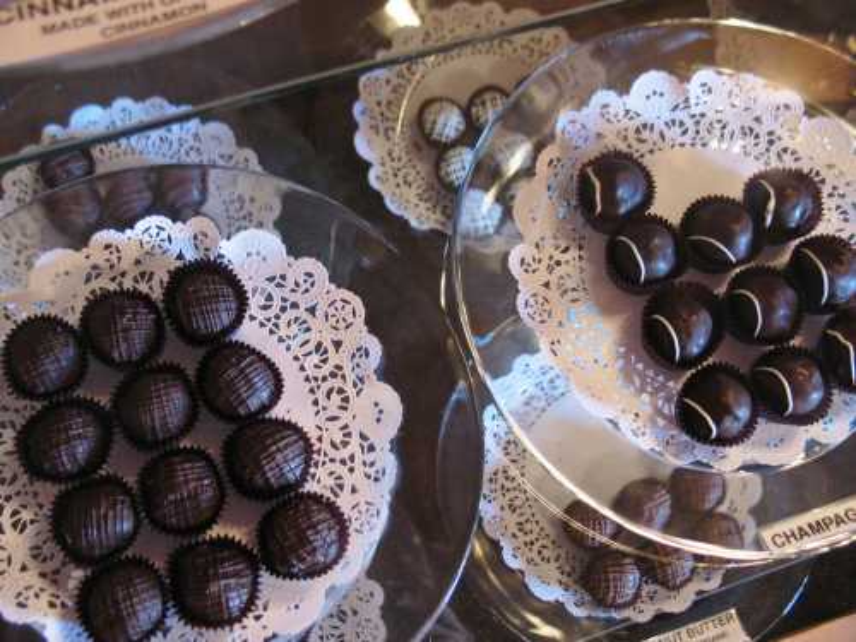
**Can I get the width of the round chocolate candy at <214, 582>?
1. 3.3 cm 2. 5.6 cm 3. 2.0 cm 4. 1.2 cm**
1

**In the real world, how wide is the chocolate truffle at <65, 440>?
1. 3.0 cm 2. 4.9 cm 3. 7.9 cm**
1

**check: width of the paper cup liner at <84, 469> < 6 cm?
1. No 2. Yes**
2

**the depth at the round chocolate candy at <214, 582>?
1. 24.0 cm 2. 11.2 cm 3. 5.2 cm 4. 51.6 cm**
4

